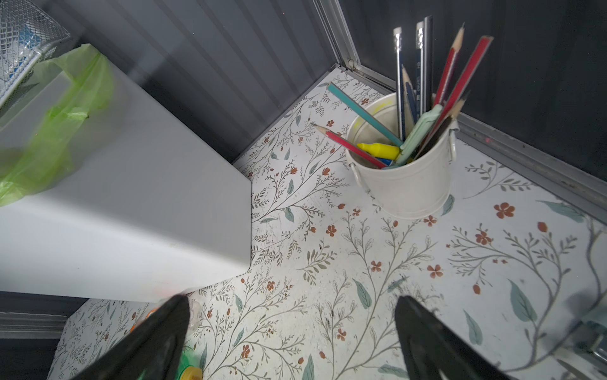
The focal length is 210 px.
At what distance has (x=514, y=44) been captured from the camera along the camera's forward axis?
21.3cm

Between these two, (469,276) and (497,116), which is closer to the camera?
(469,276)

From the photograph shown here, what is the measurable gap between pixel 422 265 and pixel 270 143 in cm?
38.6

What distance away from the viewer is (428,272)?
23.7 cm

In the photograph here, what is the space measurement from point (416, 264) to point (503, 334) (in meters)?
0.082

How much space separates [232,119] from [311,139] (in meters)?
0.226

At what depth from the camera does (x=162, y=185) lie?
0.280 meters

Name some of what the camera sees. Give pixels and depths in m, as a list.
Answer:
- white pencil bucket [404,177]: 0.199 m

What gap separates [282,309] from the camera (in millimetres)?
310

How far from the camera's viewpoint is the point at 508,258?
0.681 feet

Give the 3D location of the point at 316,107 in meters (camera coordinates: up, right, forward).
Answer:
(0.166, 0.055, 0.483)

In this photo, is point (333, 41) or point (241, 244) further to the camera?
point (333, 41)

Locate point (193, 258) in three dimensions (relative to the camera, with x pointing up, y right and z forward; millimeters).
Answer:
(-93, -135, 290)

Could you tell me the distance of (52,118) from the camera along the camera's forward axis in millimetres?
199

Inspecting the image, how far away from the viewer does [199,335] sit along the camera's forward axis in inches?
14.61

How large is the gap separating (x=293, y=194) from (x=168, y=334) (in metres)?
0.328

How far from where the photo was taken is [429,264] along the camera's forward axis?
0.239 m

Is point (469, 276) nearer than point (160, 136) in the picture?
Yes
